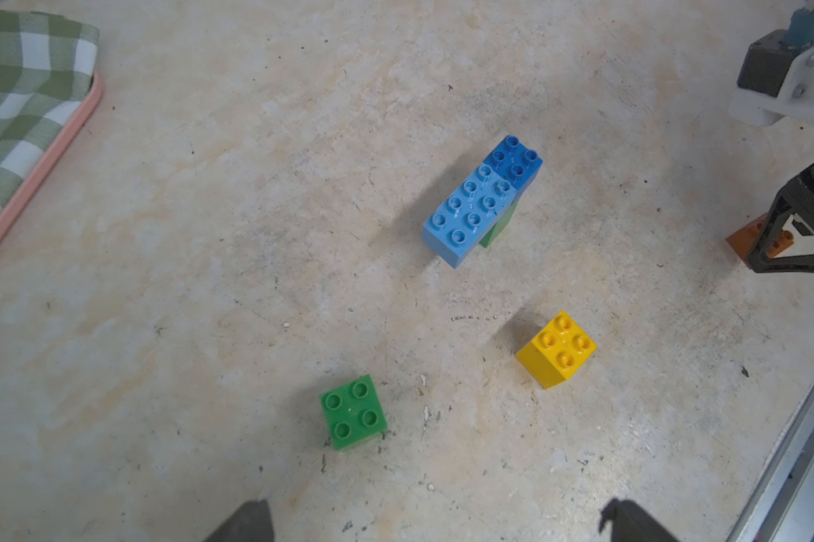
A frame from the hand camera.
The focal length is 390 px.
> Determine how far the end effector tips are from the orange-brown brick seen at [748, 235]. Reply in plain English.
The separation between the fingertips and the orange-brown brick seen at [748, 235] measures 36.0cm.
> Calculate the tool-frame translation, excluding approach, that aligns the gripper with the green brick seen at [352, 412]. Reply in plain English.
The alignment correction needed for the green brick seen at [352, 412] in the tool frame is 4.3cm left and 6.9cm down.
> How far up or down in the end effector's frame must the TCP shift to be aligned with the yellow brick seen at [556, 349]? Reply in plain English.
The gripper's vertical error to the yellow brick seen at [556, 349], expressed in its own frame, is 5.3cm down.
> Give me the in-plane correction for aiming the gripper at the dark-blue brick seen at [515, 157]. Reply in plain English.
The end effector points straight at the dark-blue brick seen at [515, 157] after shifting 6.2cm right and 4.4cm up.
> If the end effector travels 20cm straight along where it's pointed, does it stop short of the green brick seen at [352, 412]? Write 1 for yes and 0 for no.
0
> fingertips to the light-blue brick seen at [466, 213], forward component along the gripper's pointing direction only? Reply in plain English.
To be level with the light-blue brick seen at [466, 213], the gripper must still advance 18.5cm.
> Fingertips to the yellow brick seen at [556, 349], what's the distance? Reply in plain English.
The distance from the fingertips to the yellow brick seen at [556, 349] is 17.2cm.
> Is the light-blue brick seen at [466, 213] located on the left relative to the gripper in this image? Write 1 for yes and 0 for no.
0
